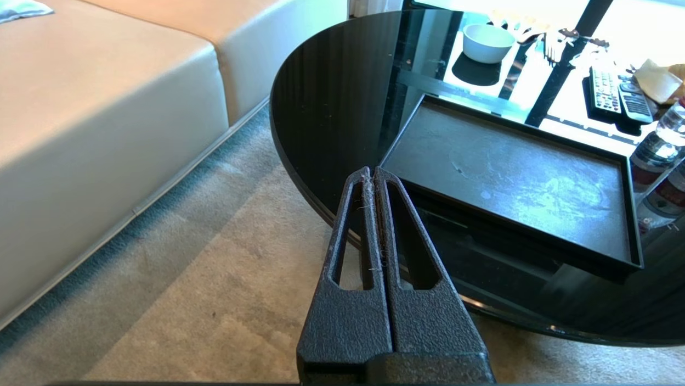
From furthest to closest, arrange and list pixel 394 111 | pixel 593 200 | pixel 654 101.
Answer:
pixel 654 101 > pixel 394 111 > pixel 593 200

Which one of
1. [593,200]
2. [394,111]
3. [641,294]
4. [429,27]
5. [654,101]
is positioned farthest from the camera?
[429,27]

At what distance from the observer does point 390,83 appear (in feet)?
2.41

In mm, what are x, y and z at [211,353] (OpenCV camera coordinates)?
(-285, 349, 765)

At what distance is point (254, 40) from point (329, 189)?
72.5 centimetres

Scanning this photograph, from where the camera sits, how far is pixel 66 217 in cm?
67.7

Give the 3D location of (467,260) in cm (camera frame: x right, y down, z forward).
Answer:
(15.6, 8.5, 44.8)

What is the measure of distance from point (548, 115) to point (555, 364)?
1.854ft

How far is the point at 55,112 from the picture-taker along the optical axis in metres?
0.63

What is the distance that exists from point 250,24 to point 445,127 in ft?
2.21

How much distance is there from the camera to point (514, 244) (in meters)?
0.47

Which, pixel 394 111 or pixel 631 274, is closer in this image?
pixel 631 274

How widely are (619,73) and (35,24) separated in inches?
54.31

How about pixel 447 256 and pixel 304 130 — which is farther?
pixel 304 130

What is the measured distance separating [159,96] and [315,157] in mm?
457

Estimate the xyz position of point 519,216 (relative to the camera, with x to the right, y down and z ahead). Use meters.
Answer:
(0.246, 0.032, 0.497)

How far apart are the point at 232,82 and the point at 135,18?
0.29m

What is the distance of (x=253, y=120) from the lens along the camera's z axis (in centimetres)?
135.6

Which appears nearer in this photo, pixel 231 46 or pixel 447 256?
pixel 447 256

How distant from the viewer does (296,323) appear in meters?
0.82

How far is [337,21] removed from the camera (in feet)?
4.94

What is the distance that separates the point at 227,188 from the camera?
111.6 centimetres

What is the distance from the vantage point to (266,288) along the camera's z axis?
2.901ft
